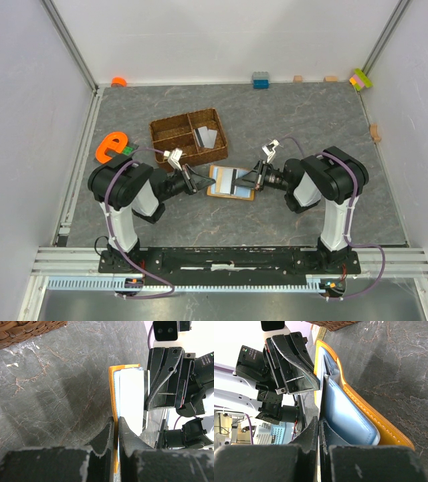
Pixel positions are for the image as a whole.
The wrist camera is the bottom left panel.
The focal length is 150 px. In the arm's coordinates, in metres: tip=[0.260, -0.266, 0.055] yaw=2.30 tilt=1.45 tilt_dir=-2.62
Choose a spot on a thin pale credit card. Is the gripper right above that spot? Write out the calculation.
Thin pale credit card: pixel (132, 398)
Spot straight below the gripper: (80, 427)
Gap right in the picture ≈ 0.007 m
Gap up in the picture ≈ 0.024 m
Picture right, in the arm's axes = (cos(yaw), sin(yaw)) = (cos(2.30), sin(2.30)) = (-0.666, 0.746)
Picture up, in the arm's axes = (-sin(yaw), cos(yaw)) = (-0.746, -0.666)
Move = gap right · picture right + gap up · picture up = 0.007 · (-0.666, 0.746) + 0.024 · (-0.746, -0.666) = (-0.023, -0.011) m
Goal = tip + move = (0.260, -0.266) + (-0.023, -0.011) = (0.237, -0.277) m
Distance to move = √((-0.023)² + (-0.011)²) = 0.025 m
Lined up (within 0.02 m)? 0.025 ≥ 0.02, so no
